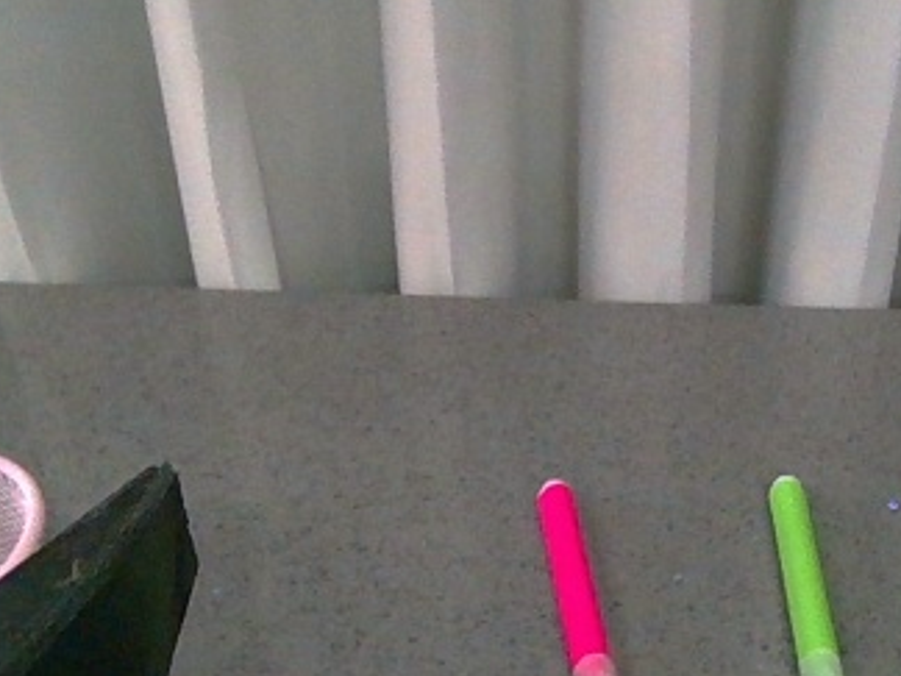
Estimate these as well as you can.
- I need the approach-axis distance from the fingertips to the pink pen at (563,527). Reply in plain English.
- Moving straight along its axis, the tool tip reaches the level of the pink pen after 11 inches.
